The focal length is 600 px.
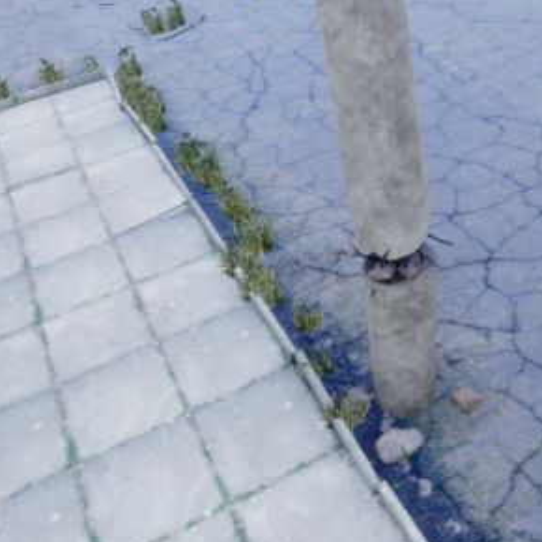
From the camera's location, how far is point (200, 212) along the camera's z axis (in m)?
7.23

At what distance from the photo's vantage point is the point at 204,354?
18.5 feet

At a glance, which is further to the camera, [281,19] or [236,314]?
[281,19]

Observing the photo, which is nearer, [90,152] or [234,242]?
[234,242]

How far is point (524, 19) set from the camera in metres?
10.2

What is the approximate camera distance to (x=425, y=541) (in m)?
3.70

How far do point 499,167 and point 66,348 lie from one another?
17.2 ft

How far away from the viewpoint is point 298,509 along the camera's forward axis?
13.8ft

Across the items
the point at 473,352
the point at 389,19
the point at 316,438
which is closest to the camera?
the point at 389,19

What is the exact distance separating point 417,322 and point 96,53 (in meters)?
10.4

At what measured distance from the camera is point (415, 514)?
400cm

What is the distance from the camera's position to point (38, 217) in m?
8.07

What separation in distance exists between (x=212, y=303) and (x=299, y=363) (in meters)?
1.41

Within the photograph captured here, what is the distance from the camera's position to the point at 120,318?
20.5 ft

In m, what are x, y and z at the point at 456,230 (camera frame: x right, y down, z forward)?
(2.00, -0.40, 6.33)

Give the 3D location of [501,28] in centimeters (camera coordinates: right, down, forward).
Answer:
(383, -390, 1007)

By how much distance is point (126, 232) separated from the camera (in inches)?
293

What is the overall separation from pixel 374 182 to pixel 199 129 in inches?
240

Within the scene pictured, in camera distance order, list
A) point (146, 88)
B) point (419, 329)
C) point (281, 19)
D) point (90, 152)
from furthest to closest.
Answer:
point (281, 19) > point (146, 88) > point (90, 152) > point (419, 329)

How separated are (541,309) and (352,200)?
104 inches

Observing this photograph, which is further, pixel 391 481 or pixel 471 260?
pixel 471 260

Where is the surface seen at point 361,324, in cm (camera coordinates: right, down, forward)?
(87, 53, 554)

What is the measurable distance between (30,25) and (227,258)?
35.5ft
